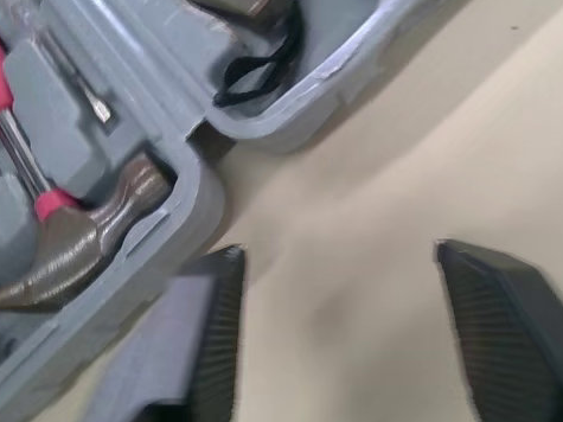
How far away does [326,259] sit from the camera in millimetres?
119

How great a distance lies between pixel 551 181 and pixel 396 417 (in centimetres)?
6.3

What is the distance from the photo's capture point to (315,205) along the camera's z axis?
0.123 metres

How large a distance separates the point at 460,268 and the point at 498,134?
1.45 inches

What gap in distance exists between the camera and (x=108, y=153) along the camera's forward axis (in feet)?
0.472

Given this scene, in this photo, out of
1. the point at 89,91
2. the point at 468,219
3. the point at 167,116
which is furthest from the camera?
the point at 89,91

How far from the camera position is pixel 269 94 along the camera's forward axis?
126 millimetres

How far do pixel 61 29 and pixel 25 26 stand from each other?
0.070 ft

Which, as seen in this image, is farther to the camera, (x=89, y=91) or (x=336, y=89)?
(x=89, y=91)

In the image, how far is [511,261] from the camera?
3.27 inches

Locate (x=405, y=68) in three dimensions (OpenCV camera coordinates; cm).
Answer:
(3.3, -3.8, 12.3)

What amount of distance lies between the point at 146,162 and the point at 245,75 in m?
0.037

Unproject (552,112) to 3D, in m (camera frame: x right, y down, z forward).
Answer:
(0.063, -0.023, 0.105)

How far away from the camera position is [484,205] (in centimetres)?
10.6

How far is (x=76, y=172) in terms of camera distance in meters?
0.142

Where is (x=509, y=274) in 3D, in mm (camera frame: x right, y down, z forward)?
(38, 11, 76)

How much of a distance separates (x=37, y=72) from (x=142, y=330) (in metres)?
0.127

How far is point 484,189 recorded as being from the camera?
0.107 m

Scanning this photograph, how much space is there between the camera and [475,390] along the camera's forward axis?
0.089 meters

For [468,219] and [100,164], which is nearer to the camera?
[468,219]

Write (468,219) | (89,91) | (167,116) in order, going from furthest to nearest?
(89,91) > (167,116) > (468,219)

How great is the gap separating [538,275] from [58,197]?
0.428 feet

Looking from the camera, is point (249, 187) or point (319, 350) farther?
point (249, 187)
